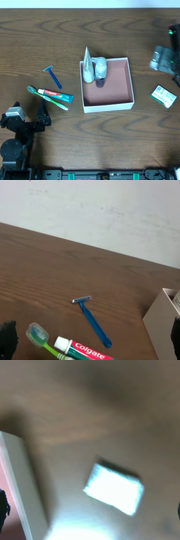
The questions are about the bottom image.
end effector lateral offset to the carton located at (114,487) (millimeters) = right by 44
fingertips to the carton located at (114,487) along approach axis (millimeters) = 198
